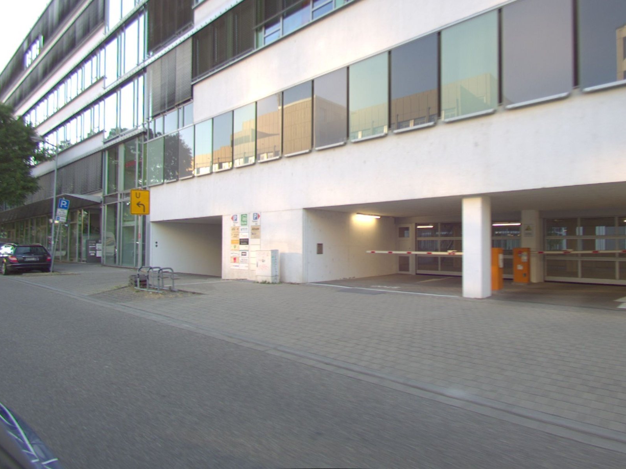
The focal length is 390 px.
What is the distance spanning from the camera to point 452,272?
14.6m

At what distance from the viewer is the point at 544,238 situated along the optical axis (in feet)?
40.8

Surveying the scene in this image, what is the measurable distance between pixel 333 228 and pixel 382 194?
3408 millimetres

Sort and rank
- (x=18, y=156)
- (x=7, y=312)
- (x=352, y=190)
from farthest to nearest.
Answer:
1. (x=18, y=156)
2. (x=352, y=190)
3. (x=7, y=312)

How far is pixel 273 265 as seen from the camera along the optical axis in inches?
487

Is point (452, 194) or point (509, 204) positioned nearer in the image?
point (452, 194)

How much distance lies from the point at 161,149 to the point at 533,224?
1599cm

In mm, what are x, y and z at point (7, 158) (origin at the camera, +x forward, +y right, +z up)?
(23895, -18145, 4416)

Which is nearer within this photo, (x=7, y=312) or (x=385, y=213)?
(x=7, y=312)

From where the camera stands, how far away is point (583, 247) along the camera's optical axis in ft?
38.5

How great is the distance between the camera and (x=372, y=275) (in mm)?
14999

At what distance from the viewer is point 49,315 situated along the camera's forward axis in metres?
7.93

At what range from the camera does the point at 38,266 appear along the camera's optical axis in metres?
18.9

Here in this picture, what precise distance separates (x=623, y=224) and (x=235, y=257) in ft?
41.1

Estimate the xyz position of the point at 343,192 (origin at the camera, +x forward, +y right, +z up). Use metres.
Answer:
(11.14, 0.88, 1.17)

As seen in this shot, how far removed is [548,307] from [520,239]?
6409 millimetres

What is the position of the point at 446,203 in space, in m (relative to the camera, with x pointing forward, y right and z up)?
(10.79, 3.74, 0.85)

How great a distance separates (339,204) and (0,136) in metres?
23.1

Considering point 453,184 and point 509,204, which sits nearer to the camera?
point 453,184

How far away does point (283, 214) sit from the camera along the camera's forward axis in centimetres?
1282

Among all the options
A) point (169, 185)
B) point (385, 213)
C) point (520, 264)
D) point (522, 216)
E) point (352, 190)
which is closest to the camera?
point (352, 190)

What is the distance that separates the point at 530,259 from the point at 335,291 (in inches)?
243

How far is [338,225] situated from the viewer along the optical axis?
44.5ft
